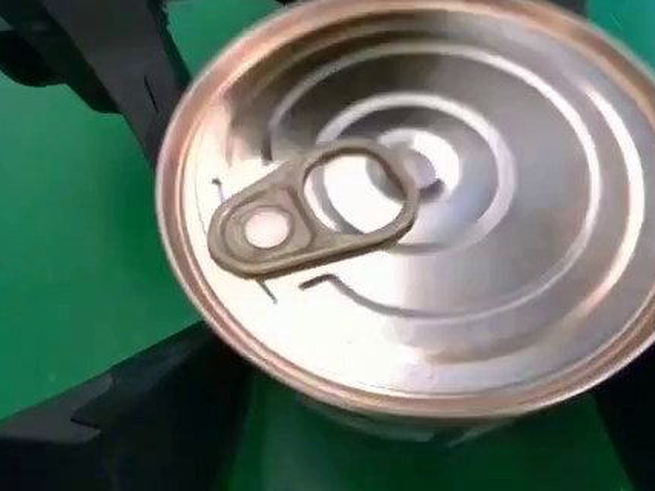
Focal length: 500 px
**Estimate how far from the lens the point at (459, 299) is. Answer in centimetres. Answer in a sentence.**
Relative to the camera, the point at (459, 299) sits at a depth of 7.0 centimetres.

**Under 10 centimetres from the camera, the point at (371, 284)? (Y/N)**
Y

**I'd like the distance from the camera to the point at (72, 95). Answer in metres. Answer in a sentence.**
In this image, the depth of the point at (72, 95) is roughly 0.173 metres.

